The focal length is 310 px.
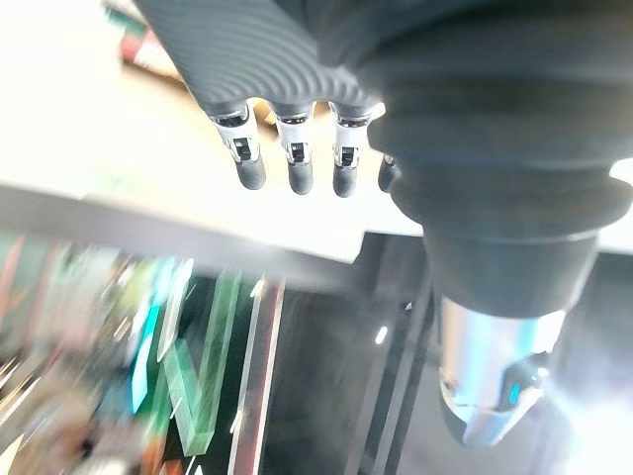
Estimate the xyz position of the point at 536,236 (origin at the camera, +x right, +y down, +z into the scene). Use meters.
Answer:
(0.046, -0.004, 0.067)

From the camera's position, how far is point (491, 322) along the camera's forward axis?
89mm

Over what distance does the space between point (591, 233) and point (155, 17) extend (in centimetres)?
10.8

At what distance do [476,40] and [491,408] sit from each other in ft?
0.368

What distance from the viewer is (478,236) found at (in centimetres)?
7.3

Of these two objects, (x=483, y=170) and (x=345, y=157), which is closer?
(x=483, y=170)

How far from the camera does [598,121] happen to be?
0.053 meters

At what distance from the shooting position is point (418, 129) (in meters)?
0.065

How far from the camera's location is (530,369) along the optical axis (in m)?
0.096

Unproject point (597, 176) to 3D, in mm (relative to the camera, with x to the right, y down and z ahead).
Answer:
(55, -16, 62)

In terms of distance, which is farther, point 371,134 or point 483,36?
point 371,134

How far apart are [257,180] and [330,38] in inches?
4.42

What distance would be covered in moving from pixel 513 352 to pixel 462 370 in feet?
0.061

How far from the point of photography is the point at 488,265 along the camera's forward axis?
78mm

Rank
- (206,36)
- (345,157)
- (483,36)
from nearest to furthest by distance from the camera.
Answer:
(483,36) < (206,36) < (345,157)

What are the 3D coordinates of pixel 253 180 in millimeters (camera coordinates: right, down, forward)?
(-38, -40, 166)

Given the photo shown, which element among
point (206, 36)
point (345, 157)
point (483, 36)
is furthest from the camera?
point (345, 157)

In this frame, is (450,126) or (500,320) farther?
(500,320)

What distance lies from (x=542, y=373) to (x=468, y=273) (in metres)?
0.048

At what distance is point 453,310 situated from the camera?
0.308 feet

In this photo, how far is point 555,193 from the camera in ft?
0.207

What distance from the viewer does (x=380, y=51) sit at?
0.060 m

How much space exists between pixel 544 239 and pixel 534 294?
19mm
